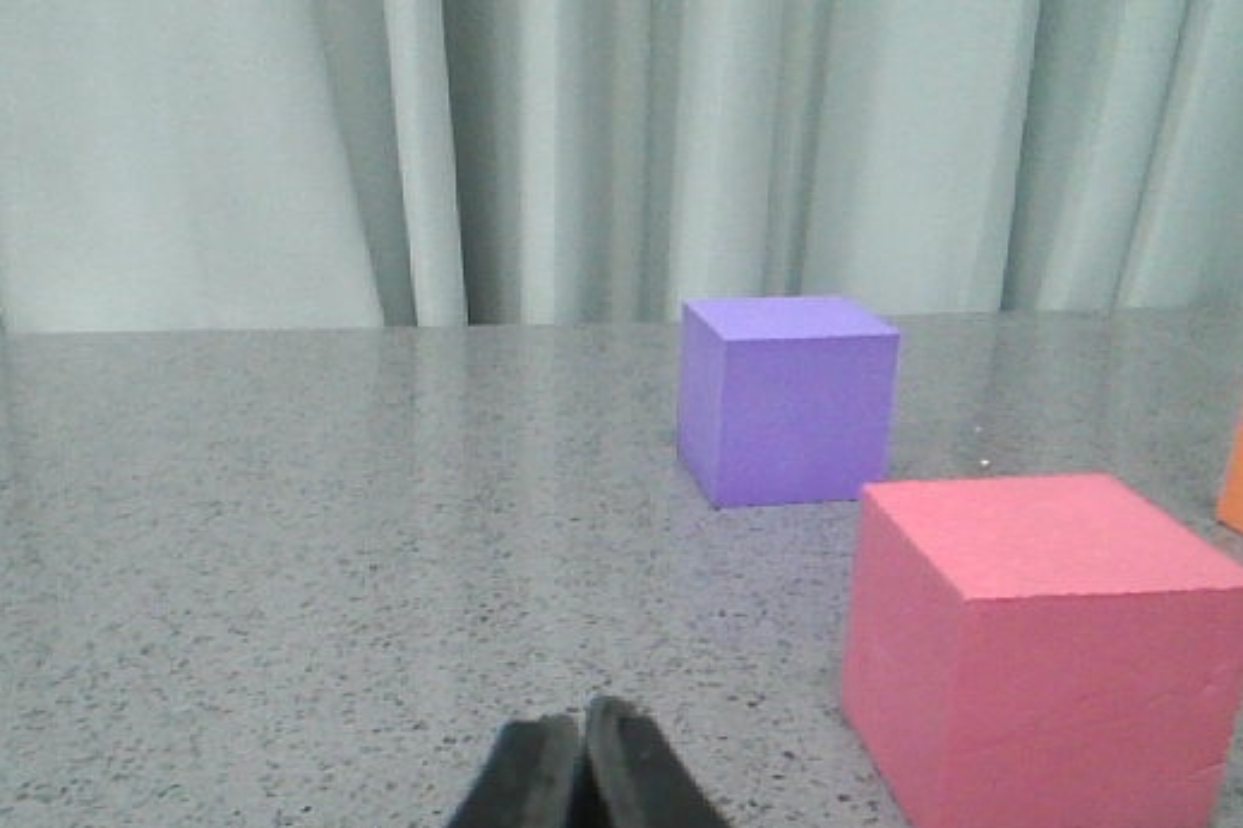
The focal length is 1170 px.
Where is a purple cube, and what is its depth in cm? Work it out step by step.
Pixel: (783, 373)
Edge pixels: (680, 402), (891, 402)
Apparent size = 891 − 680 = 211 px
Physical size ≈ 7.7 cm
Distance from the camera = focal length × physical size ÷ apparent size = 1170 × 7.7 ÷ 211 = 42.7 cm
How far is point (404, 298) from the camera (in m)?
0.655
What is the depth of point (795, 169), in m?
0.662
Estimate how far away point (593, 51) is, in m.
0.611
